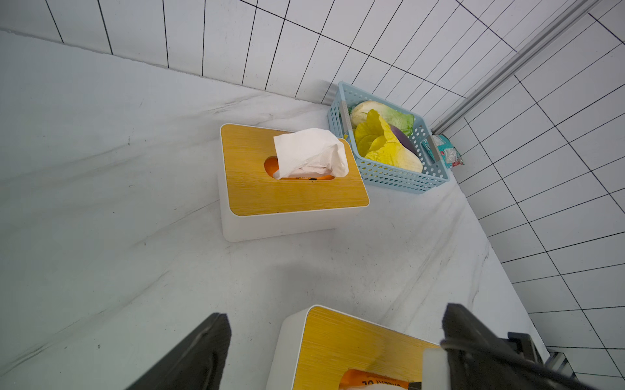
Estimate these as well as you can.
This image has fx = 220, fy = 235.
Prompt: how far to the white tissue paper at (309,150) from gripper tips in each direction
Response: 0.7 in left; 0.5 in up; 7.9 in forward.

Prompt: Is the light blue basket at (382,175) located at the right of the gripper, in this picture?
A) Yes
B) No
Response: A)

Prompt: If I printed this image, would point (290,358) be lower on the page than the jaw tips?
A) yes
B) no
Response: A)

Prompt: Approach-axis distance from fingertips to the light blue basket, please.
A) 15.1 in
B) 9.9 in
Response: A)

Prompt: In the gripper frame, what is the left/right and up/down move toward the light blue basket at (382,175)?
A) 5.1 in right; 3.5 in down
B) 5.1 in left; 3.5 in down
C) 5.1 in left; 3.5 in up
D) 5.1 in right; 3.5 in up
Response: A)

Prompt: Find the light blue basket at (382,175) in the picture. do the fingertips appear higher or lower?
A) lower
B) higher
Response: A)

